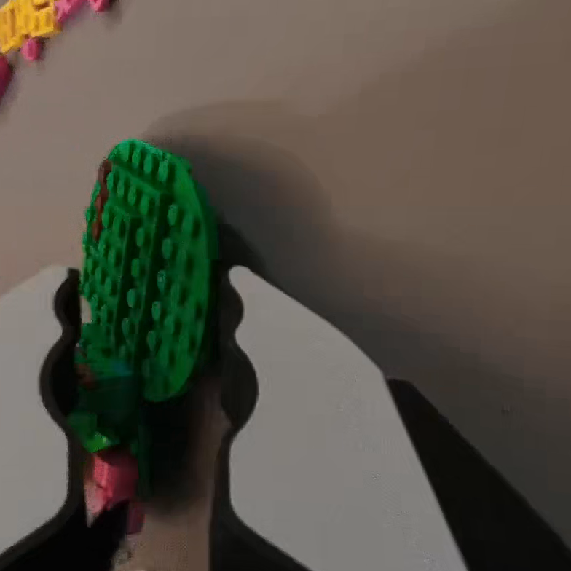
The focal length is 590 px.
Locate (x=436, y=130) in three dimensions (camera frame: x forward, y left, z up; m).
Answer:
(0.117, -0.024, 0.027)

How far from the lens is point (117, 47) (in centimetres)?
17.4

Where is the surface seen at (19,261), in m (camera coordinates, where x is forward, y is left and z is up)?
(0.221, 0.110, 0.010)

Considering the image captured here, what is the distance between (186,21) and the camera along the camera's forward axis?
0.510ft

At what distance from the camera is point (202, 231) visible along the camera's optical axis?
0.132 meters

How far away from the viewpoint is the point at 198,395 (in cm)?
15.8

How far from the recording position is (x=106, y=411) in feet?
0.453

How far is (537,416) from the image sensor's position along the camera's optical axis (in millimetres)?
108

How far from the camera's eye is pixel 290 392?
9.3 centimetres

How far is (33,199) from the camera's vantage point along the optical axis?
0.692ft

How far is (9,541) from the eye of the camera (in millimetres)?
61

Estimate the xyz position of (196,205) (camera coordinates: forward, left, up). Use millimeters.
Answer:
(134, 22, 18)
